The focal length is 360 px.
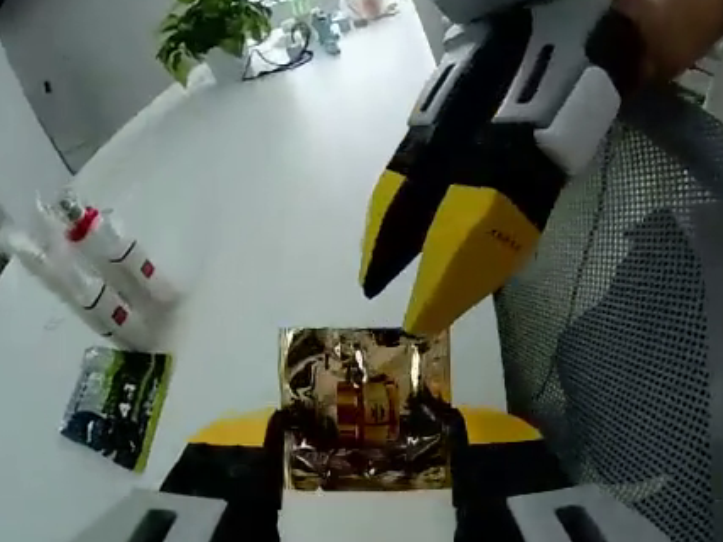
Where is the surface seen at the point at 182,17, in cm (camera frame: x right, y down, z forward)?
(-52.9, -72.7, 75.1)

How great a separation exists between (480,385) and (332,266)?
0.543 ft

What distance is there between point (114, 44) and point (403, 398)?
3068 millimetres

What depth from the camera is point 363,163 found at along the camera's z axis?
16.41 inches

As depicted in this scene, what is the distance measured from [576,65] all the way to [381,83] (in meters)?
0.580

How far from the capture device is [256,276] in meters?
0.338

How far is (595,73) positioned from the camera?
7.0 centimetres

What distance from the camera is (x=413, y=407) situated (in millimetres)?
120

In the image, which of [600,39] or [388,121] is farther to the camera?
[388,121]

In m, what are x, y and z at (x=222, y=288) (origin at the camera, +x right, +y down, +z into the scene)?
(-0.139, 0.019, 0.340)

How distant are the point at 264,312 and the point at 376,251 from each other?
198mm

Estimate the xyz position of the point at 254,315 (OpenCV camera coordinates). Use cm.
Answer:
(-9.4, 4.0, 30.7)

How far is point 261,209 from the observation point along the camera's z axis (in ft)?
1.350

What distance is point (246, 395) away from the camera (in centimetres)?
25.7

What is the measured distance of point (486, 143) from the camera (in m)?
0.096

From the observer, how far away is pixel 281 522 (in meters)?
0.187

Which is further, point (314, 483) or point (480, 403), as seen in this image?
point (480, 403)

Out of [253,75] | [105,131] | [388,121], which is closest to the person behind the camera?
[388,121]

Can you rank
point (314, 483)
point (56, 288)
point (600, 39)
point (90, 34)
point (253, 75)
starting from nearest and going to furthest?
1. point (600, 39)
2. point (314, 483)
3. point (56, 288)
4. point (253, 75)
5. point (90, 34)

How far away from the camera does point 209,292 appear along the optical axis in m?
0.341

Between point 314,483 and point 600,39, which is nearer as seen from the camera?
point 600,39

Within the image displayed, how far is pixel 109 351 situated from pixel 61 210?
0.161m

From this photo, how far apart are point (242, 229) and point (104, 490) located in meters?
0.322
